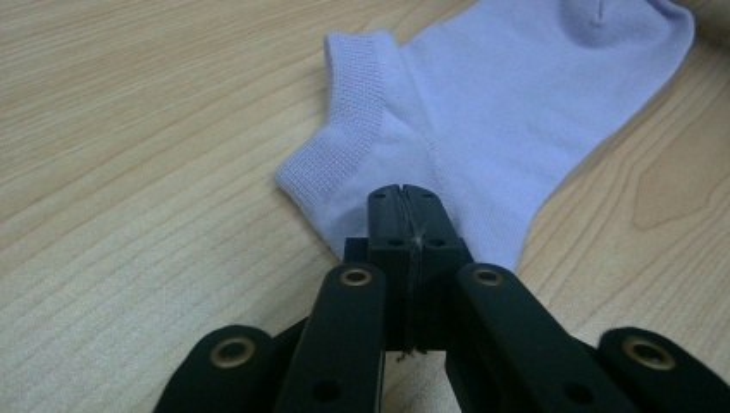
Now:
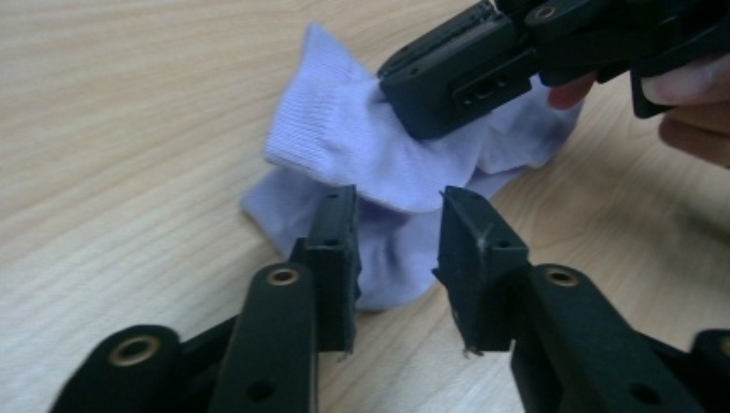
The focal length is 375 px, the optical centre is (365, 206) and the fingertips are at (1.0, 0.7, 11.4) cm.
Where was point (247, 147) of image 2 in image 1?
[275, 119]
